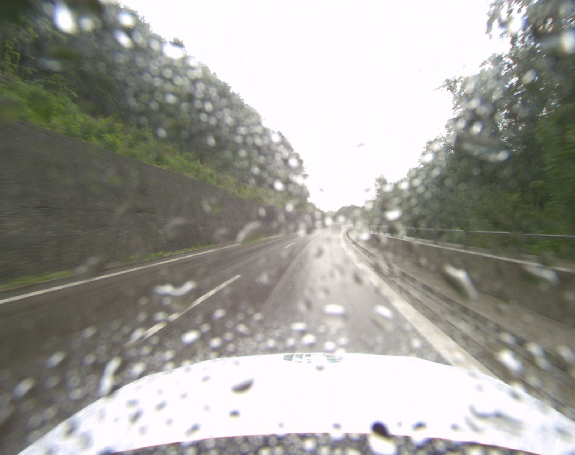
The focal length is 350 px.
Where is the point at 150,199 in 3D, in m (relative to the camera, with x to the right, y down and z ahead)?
(-7.17, -1.48, 18.78)

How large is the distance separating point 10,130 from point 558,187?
18372 mm

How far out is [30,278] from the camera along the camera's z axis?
9264mm

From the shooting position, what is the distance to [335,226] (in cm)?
6494

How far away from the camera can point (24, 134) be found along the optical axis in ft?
38.6

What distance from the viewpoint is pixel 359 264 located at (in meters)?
12.7

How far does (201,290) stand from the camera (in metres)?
8.14

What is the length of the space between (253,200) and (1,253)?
3871cm

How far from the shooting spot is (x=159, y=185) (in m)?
20.6

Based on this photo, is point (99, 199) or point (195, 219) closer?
point (99, 199)

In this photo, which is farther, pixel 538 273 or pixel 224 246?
pixel 224 246

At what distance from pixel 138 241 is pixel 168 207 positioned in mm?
4808

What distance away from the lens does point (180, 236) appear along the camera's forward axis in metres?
20.5

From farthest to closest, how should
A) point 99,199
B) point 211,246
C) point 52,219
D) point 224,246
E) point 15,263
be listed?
point 224,246 → point 211,246 → point 99,199 → point 52,219 → point 15,263

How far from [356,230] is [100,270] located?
2695 cm

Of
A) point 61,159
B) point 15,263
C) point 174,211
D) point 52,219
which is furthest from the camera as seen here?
point 174,211

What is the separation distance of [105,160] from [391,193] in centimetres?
3983

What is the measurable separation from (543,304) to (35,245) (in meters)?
12.3

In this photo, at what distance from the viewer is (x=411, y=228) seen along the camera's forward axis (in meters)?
28.5

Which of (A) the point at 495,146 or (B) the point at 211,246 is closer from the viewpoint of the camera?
(B) the point at 211,246

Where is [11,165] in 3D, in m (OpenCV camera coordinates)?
(-8.13, -1.82, 10.75)

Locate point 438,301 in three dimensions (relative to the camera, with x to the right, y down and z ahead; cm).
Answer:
(288, 139, 647)

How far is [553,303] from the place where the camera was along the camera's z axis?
175 inches
